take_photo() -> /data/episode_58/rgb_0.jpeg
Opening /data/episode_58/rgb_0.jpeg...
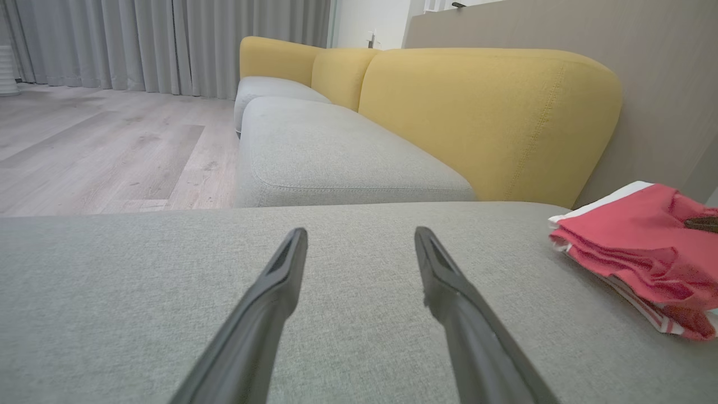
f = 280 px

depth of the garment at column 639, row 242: 10.2 inches
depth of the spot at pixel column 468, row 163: 30.4 inches
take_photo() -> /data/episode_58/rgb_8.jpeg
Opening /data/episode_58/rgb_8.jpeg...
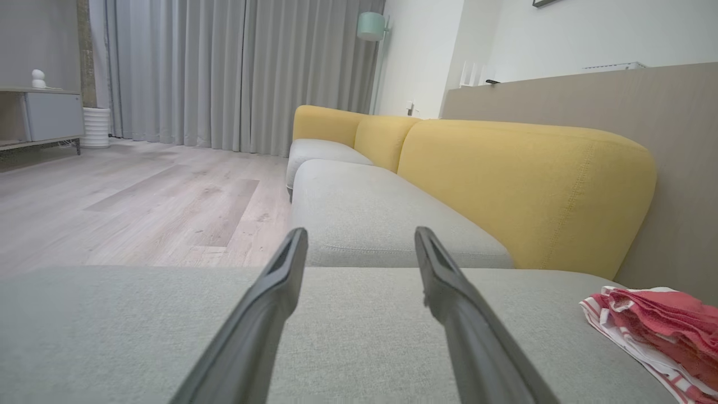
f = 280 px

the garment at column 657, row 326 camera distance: 11.4 inches
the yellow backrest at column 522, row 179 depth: 30.4 inches
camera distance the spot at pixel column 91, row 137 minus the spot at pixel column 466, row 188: 52.4 inches
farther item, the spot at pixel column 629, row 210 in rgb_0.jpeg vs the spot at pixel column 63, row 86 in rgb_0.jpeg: the spot at pixel column 63, row 86 in rgb_0.jpeg
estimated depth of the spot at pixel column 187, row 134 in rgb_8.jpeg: 126.2 inches
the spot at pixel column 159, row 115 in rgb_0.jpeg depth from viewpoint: 80.6 inches
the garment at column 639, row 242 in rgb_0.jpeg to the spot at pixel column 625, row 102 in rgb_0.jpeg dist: 27.0 inches
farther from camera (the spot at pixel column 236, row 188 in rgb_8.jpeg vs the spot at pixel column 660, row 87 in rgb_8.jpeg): the spot at pixel column 236, row 188 in rgb_8.jpeg
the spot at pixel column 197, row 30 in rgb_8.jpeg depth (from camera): 114.5 inches
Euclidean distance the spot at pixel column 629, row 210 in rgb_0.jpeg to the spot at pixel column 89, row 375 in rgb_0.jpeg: 19.0 inches
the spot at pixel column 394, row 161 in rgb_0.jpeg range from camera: 26.1 inches
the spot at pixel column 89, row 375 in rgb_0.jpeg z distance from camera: 5.3 inches
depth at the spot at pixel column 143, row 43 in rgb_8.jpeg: 111.2 inches
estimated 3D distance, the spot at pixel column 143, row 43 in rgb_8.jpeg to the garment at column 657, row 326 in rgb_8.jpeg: 163.9 inches
